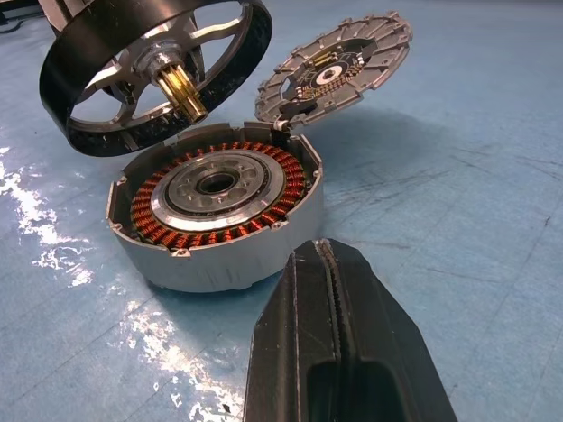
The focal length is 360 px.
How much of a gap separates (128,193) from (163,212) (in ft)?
0.089

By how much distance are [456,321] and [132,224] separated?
139 mm

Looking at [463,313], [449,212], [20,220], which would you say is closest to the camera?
[463,313]

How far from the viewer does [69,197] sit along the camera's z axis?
0.728 feet

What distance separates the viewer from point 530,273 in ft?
0.469

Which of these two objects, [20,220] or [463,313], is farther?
[20,220]

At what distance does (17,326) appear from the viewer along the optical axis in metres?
0.154

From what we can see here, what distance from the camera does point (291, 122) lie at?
180 mm

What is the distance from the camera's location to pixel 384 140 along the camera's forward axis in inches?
8.88

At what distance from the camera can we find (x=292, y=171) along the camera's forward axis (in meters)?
0.167

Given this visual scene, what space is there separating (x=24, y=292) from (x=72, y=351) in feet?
0.166

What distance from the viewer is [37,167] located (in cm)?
25.5

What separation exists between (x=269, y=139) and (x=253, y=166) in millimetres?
28

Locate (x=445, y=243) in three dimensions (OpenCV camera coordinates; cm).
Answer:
(7.3, 1.5, 15.9)

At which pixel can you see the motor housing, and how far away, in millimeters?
[216, 206], 151 millimeters

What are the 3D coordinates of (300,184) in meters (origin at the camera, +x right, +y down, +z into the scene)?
(0.009, -0.012, 0.159)

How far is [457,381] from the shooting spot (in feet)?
0.383

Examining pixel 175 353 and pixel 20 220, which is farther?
pixel 20 220
